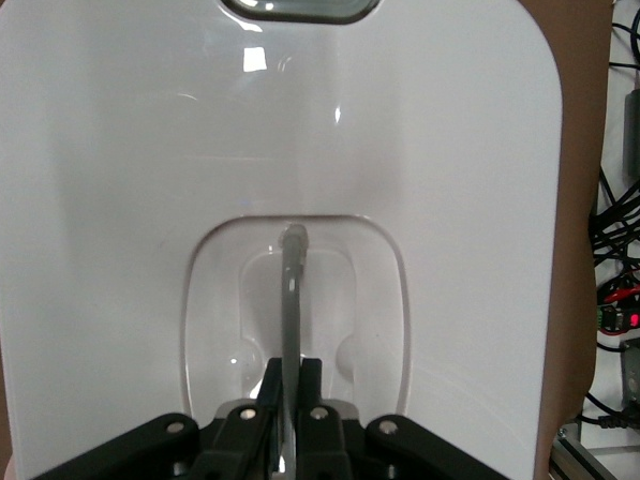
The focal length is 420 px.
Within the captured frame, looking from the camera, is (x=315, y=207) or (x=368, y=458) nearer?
(x=368, y=458)

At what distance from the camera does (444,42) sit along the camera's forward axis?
0.160m

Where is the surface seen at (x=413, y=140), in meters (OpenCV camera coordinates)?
(0.038, -0.040, 0.168)

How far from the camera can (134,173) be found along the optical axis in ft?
0.523

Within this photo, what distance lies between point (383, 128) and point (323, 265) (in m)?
0.061

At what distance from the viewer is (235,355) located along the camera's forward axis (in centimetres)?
17.7

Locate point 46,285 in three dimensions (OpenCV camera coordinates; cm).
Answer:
(-10.7, 1.8, 16.2)

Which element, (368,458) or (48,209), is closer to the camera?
(368,458)

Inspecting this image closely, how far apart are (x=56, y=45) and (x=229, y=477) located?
0.150 metres

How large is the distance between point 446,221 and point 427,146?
3.3cm

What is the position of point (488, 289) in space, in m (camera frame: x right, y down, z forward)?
(0.074, 0.022, 0.183)

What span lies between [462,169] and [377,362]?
9.1 cm

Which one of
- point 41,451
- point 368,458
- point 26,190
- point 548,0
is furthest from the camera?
point 548,0

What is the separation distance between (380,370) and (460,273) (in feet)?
0.182

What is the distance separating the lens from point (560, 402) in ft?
1.636

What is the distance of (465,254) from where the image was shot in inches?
7.07

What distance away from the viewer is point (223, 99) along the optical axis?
6.17 inches

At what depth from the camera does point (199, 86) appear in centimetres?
15.5

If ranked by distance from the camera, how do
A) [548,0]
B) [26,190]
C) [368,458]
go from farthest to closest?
1. [548,0]
2. [26,190]
3. [368,458]

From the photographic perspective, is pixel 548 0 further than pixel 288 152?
Yes

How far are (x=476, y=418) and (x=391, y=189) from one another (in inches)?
4.56

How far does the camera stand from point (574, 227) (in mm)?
470

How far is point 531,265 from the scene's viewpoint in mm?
182
